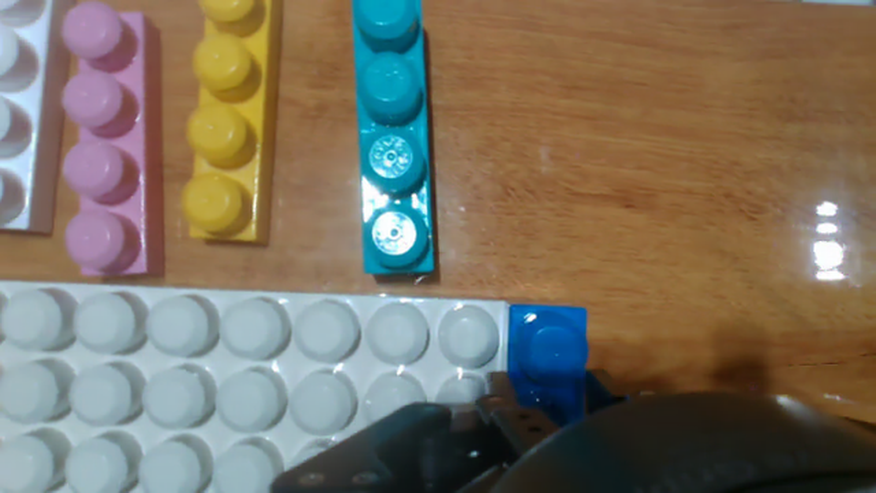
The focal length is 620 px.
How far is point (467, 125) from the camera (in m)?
0.314
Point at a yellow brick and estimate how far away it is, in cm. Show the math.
Position in the image: (226, 210)
Edges: (192, 116), (274, 122)
Apparent span = √((274 − 192)² + (122 − 116)²) = 82 px
Physical span ≈ 3.9 cm
Distance = focal length × physical span ÷ apparent span = 620 × 3.9 ÷ 82 = 29.5 cm
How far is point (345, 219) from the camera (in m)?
0.310
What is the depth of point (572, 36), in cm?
31.8
